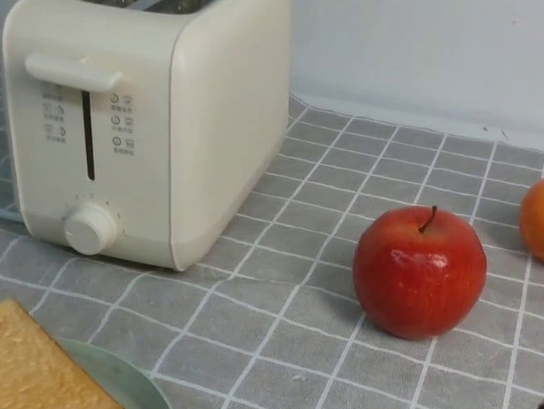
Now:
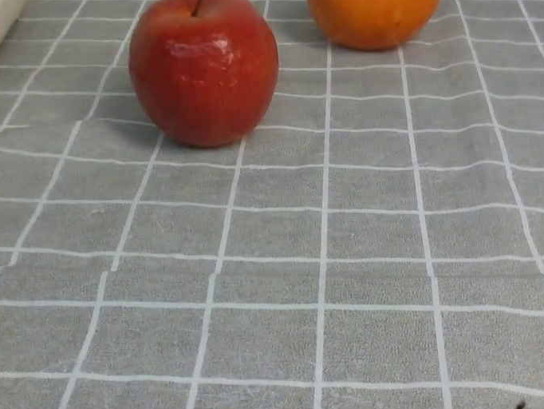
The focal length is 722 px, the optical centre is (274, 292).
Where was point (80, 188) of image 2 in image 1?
[288, 350]
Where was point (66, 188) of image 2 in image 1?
[277, 348]
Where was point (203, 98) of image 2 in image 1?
[413, 303]
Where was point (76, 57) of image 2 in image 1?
[303, 220]
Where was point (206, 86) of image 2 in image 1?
[418, 295]
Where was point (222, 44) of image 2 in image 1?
[441, 264]
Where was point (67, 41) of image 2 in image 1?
[297, 203]
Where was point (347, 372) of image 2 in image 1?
out of view
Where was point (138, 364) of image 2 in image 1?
out of view
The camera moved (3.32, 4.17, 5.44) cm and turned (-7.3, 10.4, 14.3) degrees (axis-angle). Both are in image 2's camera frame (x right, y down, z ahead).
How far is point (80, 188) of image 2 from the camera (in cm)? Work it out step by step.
Match in image 1: (288, 350)
Lens distortion: small
Corrected for the turn = (288, 350) rotated by (7.3, -10.4, -14.3) degrees = (160, 270)
Parallax in y = 270 − 188 = 82 px
Pixels from centre = 270 − 292 = -22 px
Depth = (focal length × move down − pixels from centre × move ahead) ÷ parallax = (722 × 4.17 − (-22) × 5.44) ÷ 82 = (3010.74 − (-119.68)) ÷ 82 = 3130.42 ÷ 82 = 38.2 cm
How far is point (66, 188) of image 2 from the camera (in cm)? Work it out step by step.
Match in image 1: (277, 348)
Lens distortion: small
Corrected for the turn = (277, 348) rotated by (7.3, -10.4, -14.3) degrees = (148, 271)
Parallax in y = 271 − 188 = 83 px
Pixels from centre = 271 − 292 = -21 px
Depth = (focal length × move down − pixels from centre × move ahead) ÷ parallax = (722 × 4.17 − (-21) × 5.44) ÷ 83 = (3010.74 − (-114.24)) ÷ 83 = 3124.98 ÷ 83 = 37.7 cm
